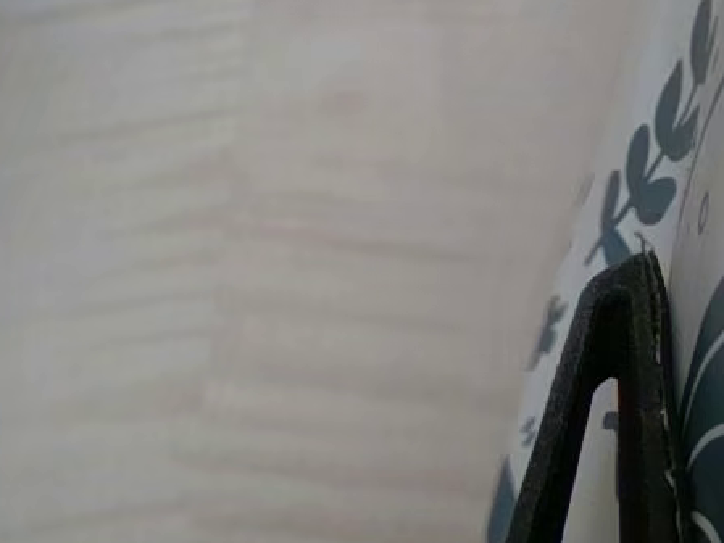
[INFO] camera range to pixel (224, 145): 26 cm.
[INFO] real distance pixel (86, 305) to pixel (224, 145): 5 cm.
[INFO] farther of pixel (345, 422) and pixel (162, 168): Pixel (162, 168).
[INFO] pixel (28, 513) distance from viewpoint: 22 cm.
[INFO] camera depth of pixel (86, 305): 24 cm.
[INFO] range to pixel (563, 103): 24 cm.
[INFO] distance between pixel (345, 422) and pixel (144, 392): 4 cm.
